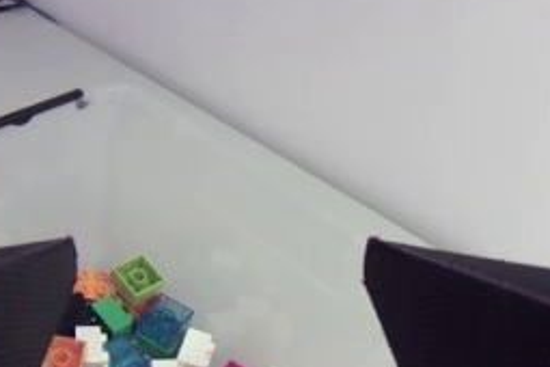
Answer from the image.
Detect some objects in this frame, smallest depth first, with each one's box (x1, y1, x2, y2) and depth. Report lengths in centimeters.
green toy block: [91, 298, 134, 337], 35.3 cm
green toy block: [112, 257, 164, 307], 37.2 cm

